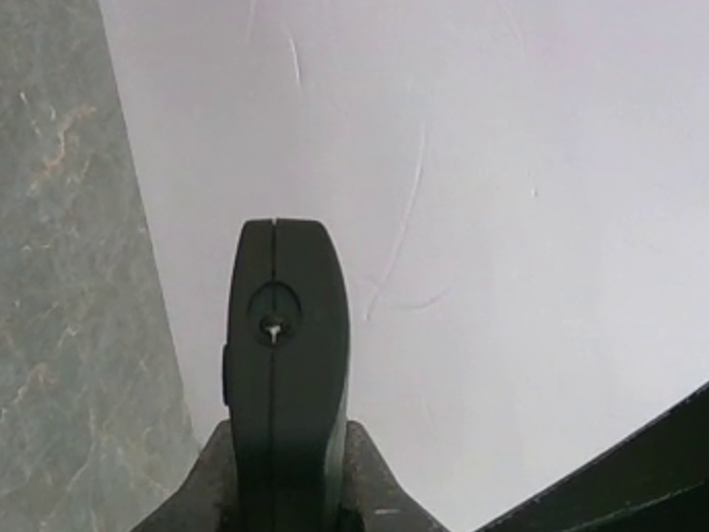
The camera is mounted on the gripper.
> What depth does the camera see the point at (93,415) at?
approximately 52.1 cm
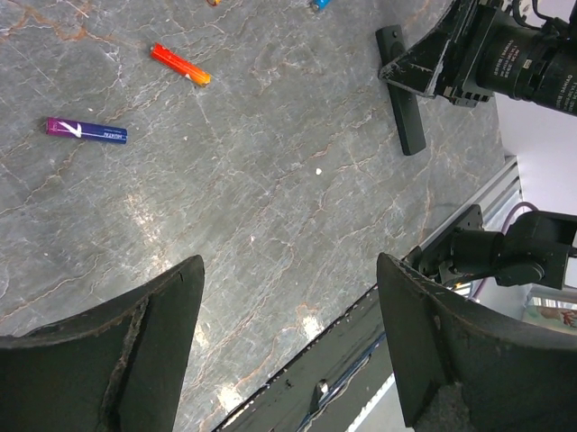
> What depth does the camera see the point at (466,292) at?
approximately 56.5 cm
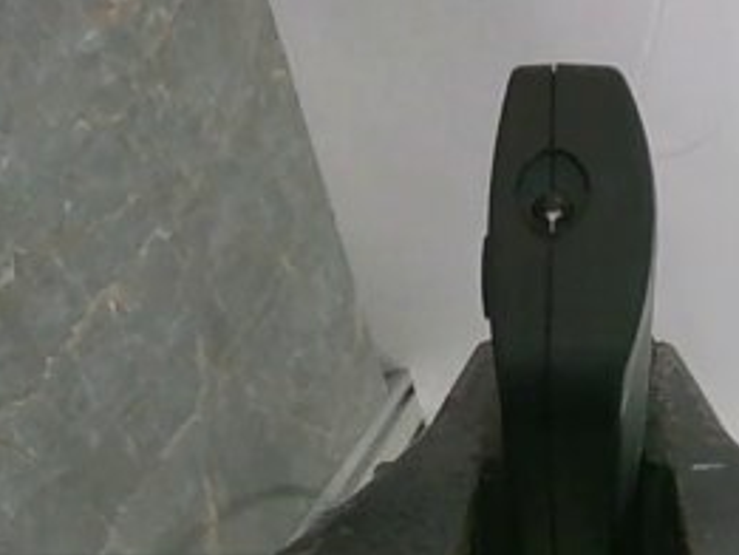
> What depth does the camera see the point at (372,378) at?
approximately 78.7 cm
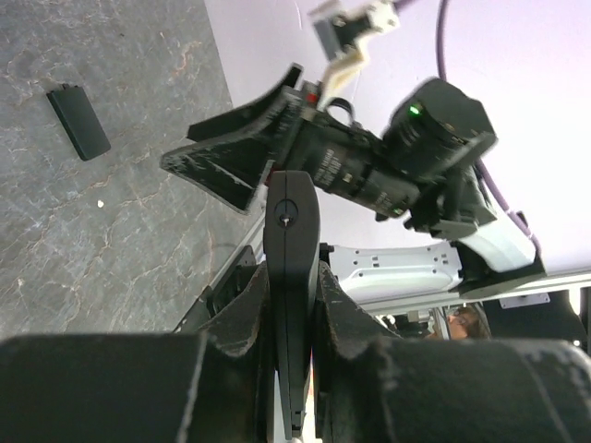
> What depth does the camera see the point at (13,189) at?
approximately 23.3 cm
